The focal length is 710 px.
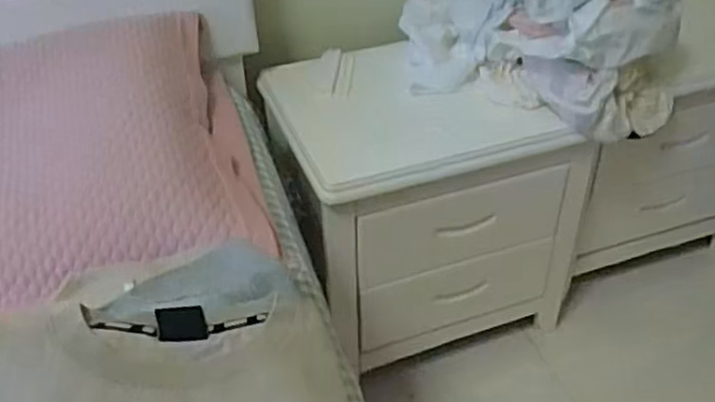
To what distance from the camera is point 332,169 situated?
102.9cm

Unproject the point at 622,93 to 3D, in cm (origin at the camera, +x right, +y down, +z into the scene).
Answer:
(42.1, -17.0, 112.6)

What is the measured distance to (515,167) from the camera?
43.52 inches

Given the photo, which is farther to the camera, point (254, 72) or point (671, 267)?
point (671, 267)

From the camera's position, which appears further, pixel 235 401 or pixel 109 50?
pixel 109 50

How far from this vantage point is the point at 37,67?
95.3 cm

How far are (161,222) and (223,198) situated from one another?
0.077 meters

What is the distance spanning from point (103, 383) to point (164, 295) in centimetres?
12.2

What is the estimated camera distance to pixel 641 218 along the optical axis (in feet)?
4.738

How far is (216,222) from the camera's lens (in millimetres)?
822

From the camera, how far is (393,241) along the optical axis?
1112mm

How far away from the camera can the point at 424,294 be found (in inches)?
47.55

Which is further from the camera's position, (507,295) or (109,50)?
(507,295)

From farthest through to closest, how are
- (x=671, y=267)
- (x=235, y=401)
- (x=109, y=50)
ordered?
1. (x=671, y=267)
2. (x=109, y=50)
3. (x=235, y=401)

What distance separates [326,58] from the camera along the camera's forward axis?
4.304ft

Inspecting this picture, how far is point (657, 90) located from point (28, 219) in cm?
97.0

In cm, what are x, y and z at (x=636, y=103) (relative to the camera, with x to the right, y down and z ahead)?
(46.1, -16.1, 117.1)

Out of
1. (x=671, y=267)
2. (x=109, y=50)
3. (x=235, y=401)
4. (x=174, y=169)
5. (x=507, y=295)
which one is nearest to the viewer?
(x=235, y=401)

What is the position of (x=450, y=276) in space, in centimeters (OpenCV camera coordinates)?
(15.6, 12.5, 119.6)

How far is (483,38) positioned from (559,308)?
61.0 centimetres

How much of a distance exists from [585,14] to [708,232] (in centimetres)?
80.2

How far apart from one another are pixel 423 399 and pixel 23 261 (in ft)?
2.770

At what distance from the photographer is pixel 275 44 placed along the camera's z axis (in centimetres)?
135.9
